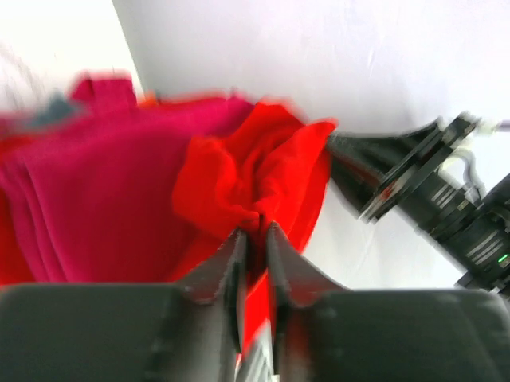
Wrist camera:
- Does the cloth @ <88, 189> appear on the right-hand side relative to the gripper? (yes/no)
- No
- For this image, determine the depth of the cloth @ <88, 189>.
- Approximately 0.168 m.
